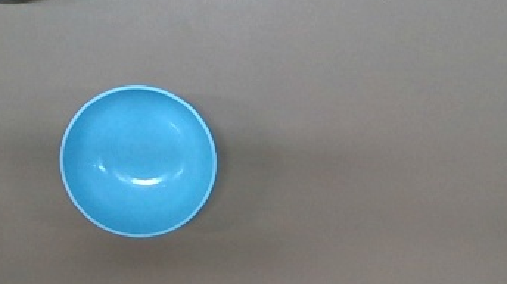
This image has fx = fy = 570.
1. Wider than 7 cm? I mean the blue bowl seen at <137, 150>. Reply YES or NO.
YES
